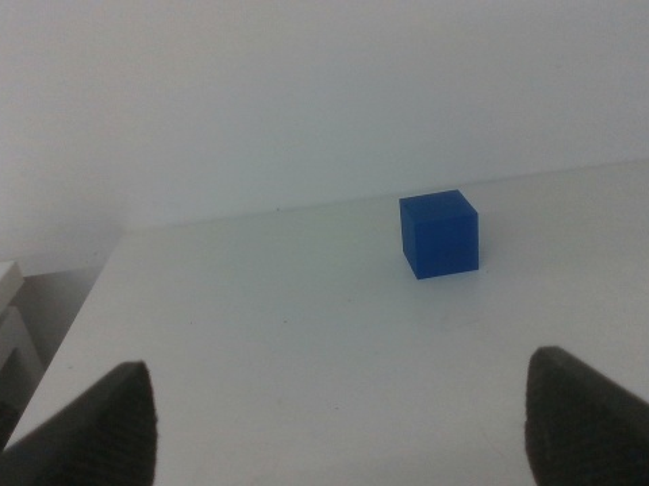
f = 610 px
Q1. Is the spot at pixel (586,112) further away from the camera than the spot at pixel (454,373)? Write 1 for yes and 0 for no.
A1. 1

Q2. Guess how far the spot at pixel (287,207) is from the lens. Use cm. A rough figure will do. Spell it out.
A2. sixty-six centimetres

Q3. Give me the depth of the spot at pixel (11,328). Use cm. A rough figure will do. Spell it out.
A3. sixty-three centimetres

Q4. Depth estimate for the spot at pixel (11,223), please. Use cm. A rough figure will do. Spell it out.
A4. sixty-six centimetres

Q5. Work out how far the spot at pixel (250,27) is from the camera's viewpoint. Use cm. A rough figure will do. Spell it out.
A5. fifty-eight centimetres

Q6. What's the camera's distance to the spot at pixel (314,69)? Use cm. A rough figure will do. Spell it out.
A6. sixty centimetres

Q7. How far does the spot at pixel (454,373) sit from the spot at pixel (586,112)? Use cm. A rough figure will do. Spell it out.
A7. thirty-seven centimetres

Q8. Next, the distance between the spot at pixel (287,207) and the spot at pixel (11,223). Use cm. A rough figure will do. Spell it out.
A8. twenty-nine centimetres

